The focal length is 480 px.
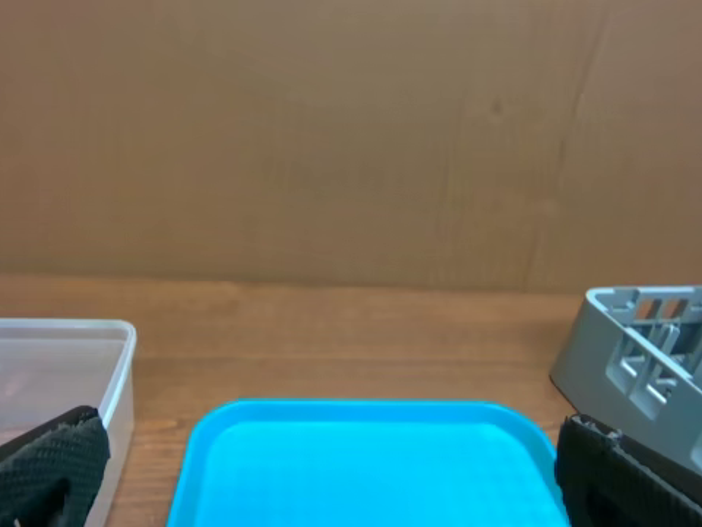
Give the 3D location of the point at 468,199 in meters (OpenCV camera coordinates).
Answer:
(0.152, -0.083, 0.623)

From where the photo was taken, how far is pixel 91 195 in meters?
0.573

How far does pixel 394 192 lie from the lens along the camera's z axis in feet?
1.995

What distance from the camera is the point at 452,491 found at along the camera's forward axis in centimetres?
36.7

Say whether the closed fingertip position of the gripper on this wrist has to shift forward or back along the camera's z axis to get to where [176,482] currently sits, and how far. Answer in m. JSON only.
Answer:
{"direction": "forward", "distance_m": 0.253}

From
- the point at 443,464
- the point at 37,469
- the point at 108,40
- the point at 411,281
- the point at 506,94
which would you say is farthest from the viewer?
the point at 411,281

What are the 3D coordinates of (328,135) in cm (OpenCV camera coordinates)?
(-2.7, -15.3, 56.8)

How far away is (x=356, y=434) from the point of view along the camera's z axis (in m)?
0.409

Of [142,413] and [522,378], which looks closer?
[142,413]

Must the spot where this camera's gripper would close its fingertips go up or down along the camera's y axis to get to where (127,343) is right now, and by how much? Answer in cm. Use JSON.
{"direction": "down", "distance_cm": 2.3}

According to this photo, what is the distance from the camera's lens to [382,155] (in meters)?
0.585

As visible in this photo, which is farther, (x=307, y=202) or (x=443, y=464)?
(x=307, y=202)

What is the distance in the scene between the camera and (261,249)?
62.4 centimetres

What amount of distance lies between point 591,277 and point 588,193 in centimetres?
13.0

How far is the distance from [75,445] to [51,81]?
0.567 meters

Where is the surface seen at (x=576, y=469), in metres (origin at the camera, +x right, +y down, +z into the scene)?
(0.042, 0.039, 0.090)

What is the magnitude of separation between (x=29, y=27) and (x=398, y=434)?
1.830 ft

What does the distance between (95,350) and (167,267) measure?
0.268m

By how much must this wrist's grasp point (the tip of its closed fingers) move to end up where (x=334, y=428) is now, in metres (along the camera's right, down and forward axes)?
(-0.010, 0.109, 0.316)

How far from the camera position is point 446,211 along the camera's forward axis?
2.057ft

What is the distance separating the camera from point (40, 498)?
0.240 feet

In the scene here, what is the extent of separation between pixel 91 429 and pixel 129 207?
556mm

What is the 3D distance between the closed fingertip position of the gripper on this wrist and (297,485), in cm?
29.5

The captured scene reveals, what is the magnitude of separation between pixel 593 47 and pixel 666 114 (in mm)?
138

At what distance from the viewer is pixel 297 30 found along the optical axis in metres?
0.514

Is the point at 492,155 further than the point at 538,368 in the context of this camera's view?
Yes

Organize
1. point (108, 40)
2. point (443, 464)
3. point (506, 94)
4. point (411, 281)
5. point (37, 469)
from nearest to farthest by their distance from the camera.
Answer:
point (37, 469), point (443, 464), point (108, 40), point (506, 94), point (411, 281)
